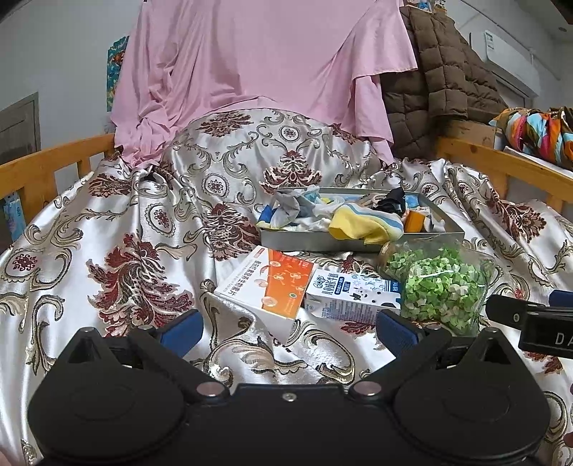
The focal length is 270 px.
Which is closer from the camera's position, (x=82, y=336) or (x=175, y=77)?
(x=82, y=336)

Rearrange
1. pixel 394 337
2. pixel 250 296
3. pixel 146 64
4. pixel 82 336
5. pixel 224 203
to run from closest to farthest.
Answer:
1. pixel 82 336
2. pixel 394 337
3. pixel 250 296
4. pixel 224 203
5. pixel 146 64

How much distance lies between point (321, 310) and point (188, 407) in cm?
25.7

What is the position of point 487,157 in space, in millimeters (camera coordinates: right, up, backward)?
(564, 256, -581)

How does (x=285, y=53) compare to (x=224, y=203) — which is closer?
(x=224, y=203)

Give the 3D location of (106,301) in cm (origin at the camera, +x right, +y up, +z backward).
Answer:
(-17.3, -5.1, -20.6)

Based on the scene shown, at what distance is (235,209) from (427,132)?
715 millimetres

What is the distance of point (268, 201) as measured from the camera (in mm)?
640

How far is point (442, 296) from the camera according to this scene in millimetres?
279

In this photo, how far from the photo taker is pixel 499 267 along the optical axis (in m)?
0.327

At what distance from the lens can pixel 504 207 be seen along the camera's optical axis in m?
0.430

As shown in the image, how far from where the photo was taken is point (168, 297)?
0.270 meters

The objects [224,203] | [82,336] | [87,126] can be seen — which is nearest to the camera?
[82,336]

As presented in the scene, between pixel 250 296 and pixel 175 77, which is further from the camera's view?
pixel 175 77

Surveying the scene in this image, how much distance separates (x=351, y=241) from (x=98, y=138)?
31.05 inches

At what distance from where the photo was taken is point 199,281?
28.1 centimetres

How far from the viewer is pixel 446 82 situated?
62.9 cm

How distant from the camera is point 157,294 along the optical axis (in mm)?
264

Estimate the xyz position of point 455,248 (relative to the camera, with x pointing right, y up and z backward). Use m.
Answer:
(0.241, -0.002, -0.337)

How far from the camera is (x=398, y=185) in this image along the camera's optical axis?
30.36 inches

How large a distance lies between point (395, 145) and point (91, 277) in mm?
939

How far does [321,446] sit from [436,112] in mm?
919

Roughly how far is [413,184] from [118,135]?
0.964m
